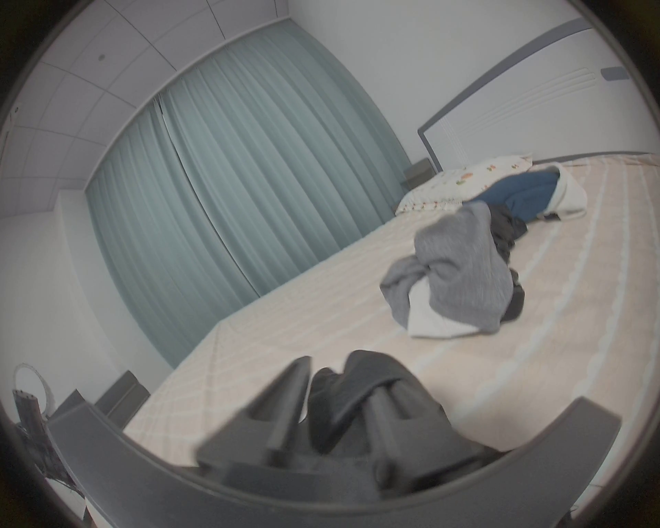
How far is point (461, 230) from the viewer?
207 mm

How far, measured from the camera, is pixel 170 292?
4.461 ft

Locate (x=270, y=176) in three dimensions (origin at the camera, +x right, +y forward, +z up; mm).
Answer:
(-458, 1263, 679)

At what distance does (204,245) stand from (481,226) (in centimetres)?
168.3

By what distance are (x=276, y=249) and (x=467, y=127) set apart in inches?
58.26

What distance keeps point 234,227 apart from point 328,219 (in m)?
0.753

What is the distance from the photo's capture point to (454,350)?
0.556 feet

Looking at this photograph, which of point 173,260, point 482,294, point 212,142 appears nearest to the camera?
point 482,294

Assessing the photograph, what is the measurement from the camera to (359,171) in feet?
4.383

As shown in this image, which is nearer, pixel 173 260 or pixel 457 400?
pixel 457 400

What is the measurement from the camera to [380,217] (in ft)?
4.673

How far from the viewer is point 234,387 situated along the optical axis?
0.322 metres

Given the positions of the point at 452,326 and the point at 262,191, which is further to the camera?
the point at 262,191

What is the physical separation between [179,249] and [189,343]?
3.277 feet

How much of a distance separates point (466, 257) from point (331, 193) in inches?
50.69

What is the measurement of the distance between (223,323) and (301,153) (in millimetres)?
1374

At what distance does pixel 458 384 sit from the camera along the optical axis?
0.438 ft

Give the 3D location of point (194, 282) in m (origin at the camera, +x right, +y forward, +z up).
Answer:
(-1.205, 1.361, -0.164)

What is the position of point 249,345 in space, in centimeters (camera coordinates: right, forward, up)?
(-25.4, 50.9, -25.7)

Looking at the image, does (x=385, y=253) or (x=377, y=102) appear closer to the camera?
(x=385, y=253)

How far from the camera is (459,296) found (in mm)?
164

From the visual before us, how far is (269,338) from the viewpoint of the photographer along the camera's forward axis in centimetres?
48.4

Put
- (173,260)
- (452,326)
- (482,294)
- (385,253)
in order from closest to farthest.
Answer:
(482,294) < (452,326) < (385,253) < (173,260)
